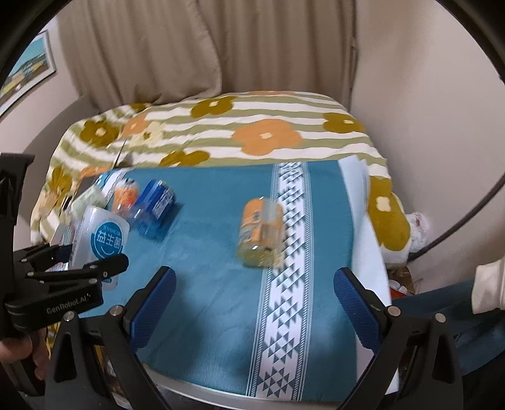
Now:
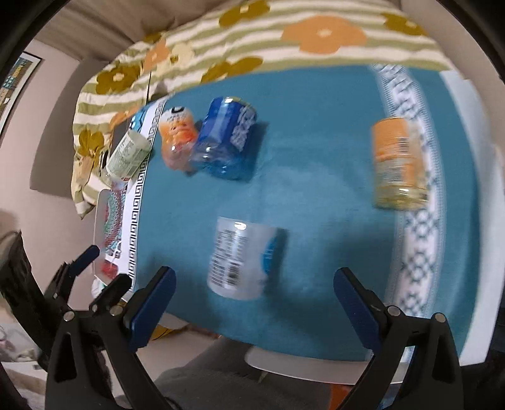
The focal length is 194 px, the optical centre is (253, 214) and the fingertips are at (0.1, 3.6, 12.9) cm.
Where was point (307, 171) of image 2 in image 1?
[200, 238]
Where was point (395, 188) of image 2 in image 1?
[245, 245]
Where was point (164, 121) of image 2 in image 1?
[119, 187]
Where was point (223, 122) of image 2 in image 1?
[151, 197]
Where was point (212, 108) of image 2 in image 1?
[148, 185]
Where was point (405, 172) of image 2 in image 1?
[253, 233]
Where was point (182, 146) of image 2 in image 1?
[124, 207]
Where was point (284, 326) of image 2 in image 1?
[168, 352]
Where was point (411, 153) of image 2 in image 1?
[260, 220]
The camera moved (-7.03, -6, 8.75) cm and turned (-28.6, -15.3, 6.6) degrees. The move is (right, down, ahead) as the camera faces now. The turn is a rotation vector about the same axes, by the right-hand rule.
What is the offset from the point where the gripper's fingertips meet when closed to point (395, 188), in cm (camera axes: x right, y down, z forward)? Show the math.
Match in image 1: (245, 245)
Lens distortion: too large to triangulate
Estimated depth: about 13.2 cm
Right of the camera: about 12.1 cm
Down from the camera: about -2.2 cm
From the fingertips = (right, down, depth) - fingertips = (12.1, -2.2, 13.2) - (0.1, 3.6, 12.9) = (12.0, -5.8, 0.3) cm
Would closing now pinch that exact spot? no
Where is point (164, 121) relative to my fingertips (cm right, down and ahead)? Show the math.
Match in image 1: (119, 187)
Lens distortion: too large to triangulate
Estimated depth: about 23.4 cm
Right of the camera: about -12.7 cm
Down from the camera: about -13.4 cm
From the fingertips = (right, down, depth) - fingertips = (-12.7, -13.4, 23.4) - (0.1, 3.6, 12.9) = (-12.8, -17.0, 10.5) cm
Would closing now pinch that exact spot? no
